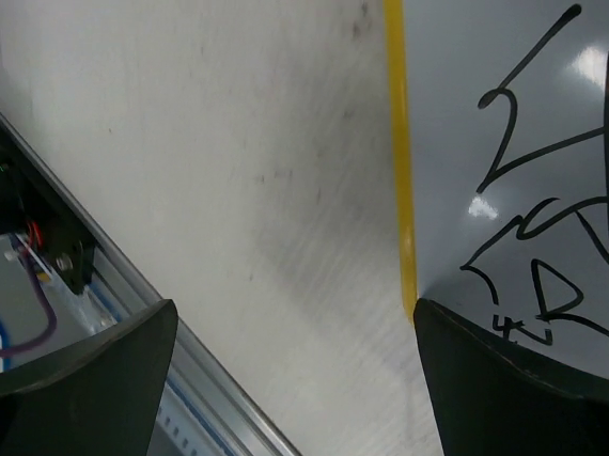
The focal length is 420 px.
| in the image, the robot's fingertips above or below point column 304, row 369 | above |
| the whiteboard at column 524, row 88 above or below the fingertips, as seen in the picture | above |
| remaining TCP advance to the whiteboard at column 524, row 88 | 3 centimetres |
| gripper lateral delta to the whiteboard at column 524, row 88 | right: 6 centimetres |
